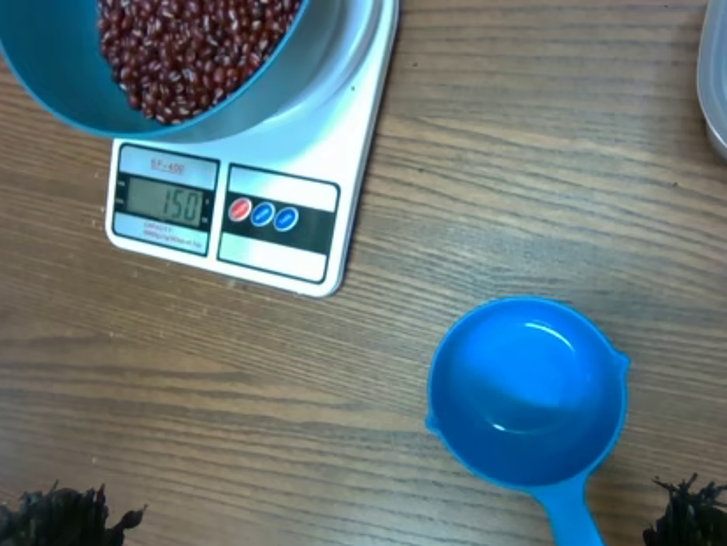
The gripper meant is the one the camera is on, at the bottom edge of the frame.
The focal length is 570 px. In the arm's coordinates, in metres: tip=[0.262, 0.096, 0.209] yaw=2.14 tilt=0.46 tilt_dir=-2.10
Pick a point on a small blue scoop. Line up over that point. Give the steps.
Small blue scoop: at (527, 378)
Where the gripper would land: (471, 376)
Offset right in the picture ≈ 0.027 m
Offset up in the picture ≈ -0.001 m
Picture right, in the arm's axes = (cos(yaw), sin(yaw)) = (cos(2.14), sin(2.14)) = (-0.539, 0.842)
Picture up, in the arm's axes = (-sin(yaw), cos(yaw)) = (-0.842, -0.539)
Move = offset right * picture right + offset up * picture up = 0.027 * (-0.539, 0.842) + (-0.001) * (-0.842, -0.539) = (-0.014, 0.023) m
New position = tip + move = (0.262, 0.096) + (-0.014, 0.023) = (0.248, 0.119) m
Distance to move = sqrt((-0.014)^2 + 0.023^2) = 0.027 m
Lined up before the move (within 0.02 m)? 0.027 >= 0.02, so no
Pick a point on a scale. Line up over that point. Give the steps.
Scale: at (236, 204)
Where the gripper would land: (471, 376)
Offset right in the picture ≈ -0.135 m
Offset up in the picture ≈ 0.092 m
Picture right, in the arm's axes = (cos(yaw), sin(yaw)) = (cos(2.14), sin(2.14)) = (-0.539, 0.842)
Picture up, in the arm's axes = (-sin(yaw), cos(yaw)) = (-0.842, -0.539)
Move = offset right * picture right + offset up * picture up = -0.135 * (-0.539, 0.842) + 0.092 * (-0.842, -0.539) = (-0.005, -0.163) m
New position = tip + move = (0.262, 0.096) + (-0.005, -0.163) = (0.257, -0.067) m
Distance to move = sqrt((-0.005)^2 + (-0.163)^2) = 0.163 m
Lined up before the move (within 0.02 m)? 0.163 >= 0.02, so no
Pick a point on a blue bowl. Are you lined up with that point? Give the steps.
Blue bowl: at (44, 28)
Where the gripper would land: (471, 376)
Offset right in the picture ≈ -0.208 m
Offset up in the picture ≈ 0.171 m
Picture right, in the arm's axes = (cos(yaw), sin(yaw)) = (cos(2.14), sin(2.14)) = (-0.539, 0.842)
Picture up, in the arm's axes = (-sin(yaw), cos(yaw)) = (-0.842, -0.539)
Move = offset right * picture right + offset up * picture up = -0.208 * (-0.539, 0.842) + 0.171 * (-0.842, -0.539) = (-0.032, -0.267) m
New position = tip + move = (0.262, 0.096) + (-0.032, -0.267) = (0.230, -0.171) m
Distance to move = sqrt((-0.032)^2 + (-0.267)^2) = 0.269 m
Lined up (within 0.02 m)? 0.269 >= 0.02, so no
